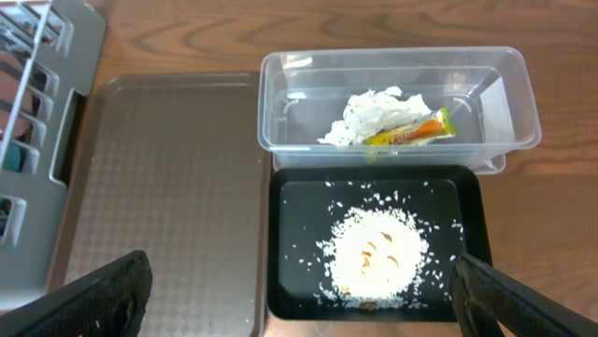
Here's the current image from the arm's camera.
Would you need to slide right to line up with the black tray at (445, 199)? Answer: Yes
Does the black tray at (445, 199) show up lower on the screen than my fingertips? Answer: No.
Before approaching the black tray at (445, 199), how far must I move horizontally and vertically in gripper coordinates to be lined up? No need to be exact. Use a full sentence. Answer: It's 0.20 metres to the right and 0.14 metres down in the gripper's frame.
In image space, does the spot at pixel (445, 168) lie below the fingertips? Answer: No.
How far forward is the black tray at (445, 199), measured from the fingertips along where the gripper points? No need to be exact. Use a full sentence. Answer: The fingertips would draw even with the black tray at (445, 199) after a forward move of 0.29 metres.
